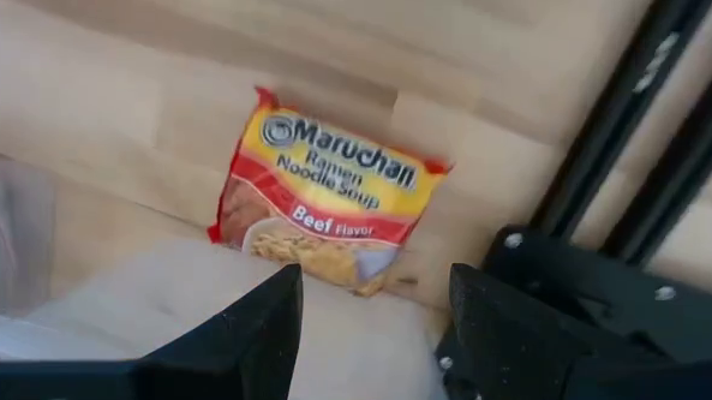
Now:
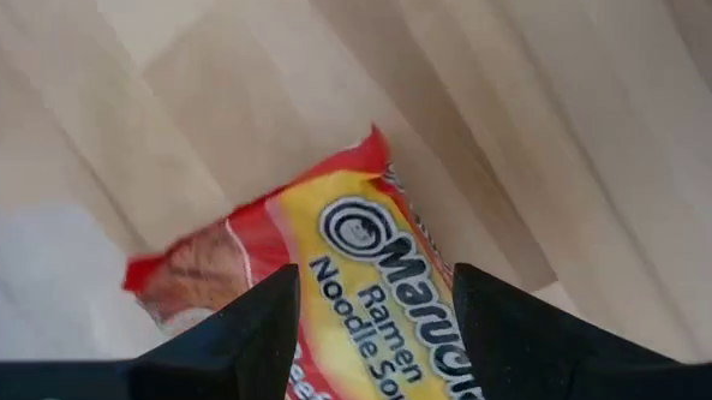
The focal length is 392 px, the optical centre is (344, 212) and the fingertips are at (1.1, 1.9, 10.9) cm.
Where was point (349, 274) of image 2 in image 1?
[295, 154]
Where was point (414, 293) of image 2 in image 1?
[325, 140]
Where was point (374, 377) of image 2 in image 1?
[343, 194]
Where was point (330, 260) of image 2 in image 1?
[283, 155]
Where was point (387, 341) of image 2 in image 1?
[335, 173]
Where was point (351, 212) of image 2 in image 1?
[269, 124]
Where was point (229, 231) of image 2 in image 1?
[235, 177]
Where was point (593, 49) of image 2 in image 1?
out of view
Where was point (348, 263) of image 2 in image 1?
[290, 150]
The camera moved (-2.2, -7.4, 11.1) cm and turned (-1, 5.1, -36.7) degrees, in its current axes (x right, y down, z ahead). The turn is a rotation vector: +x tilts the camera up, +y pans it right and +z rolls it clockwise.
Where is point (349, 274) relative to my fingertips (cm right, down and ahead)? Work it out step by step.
Same point in image 1: (295, 154)
Lens distortion: small
Without the rotation = (295, 154) rotated by (1, -5.1, 36.7) degrees = (309, 118)
Disparity in y = 118 − 274 = -156 px
Pixels from centre = 118 − 212 = -94 px
Depth = (focal length × move down − pixels from centre × move ahead) ÷ disparity = (392 × (-7.4) − (-94) × 11.1) ÷ (-156) = (-2900.8 − (-1043.4)) ÷ (-156) = -1857.4 ÷ (-156) = 11.9 cm
Right of the camera = (x − centre x) × depth ÷ focal length = (349 − 344) × 11.9 ÷ 392 = 0.2 cm
Down from the camera = (y − centre y) × depth ÷ focal length = (274 − 212) × 11.9 ÷ 392 = 1.9 cm
From the fingertips = (right, down, depth) − fingertips = (0.2, 1.9, 11.9) − (1.1, 1.9, 10.9) = (-0.9, 0.0, 1.0) cm
Would closing now pinch that exact spot? maybe
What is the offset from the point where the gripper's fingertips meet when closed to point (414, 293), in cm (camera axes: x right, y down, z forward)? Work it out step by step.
Same point in image 1: (325, 140)
Lens distortion: small
Without the rotation = (325, 140) rotated by (1, -5.1, 36.7) degrees = (341, 125)
Disparity in y = 125 − 293 = -168 px
Pixels from centre = 125 − 212 = -87 px
Depth = (focal length × move down − pixels from centre × move ahead) ÷ disparity = (392 × (-7.4) − (-87) × 11.1) ÷ (-168) = (-2900.8 − (-965.7)) ÷ (-168) = -1935.1 ÷ (-168) = 11.5 cm
Right of the camera = (x − centre x) × depth ÷ focal length = (414 − 344) × 11.5 ÷ 392 = 2.1 cm
Down from the camera = (y − centre y) × depth ÷ focal length = (293 − 212) × 11.5 ÷ 392 = 2.4 cm
From the fingertips = (right, down, depth) − fingertips = (2.1, 2.4, 11.5) − (1.1, 1.9, 10.9) = (1.0, 0.5, 0.6) cm
Would closing now pinch that exact spot? yes
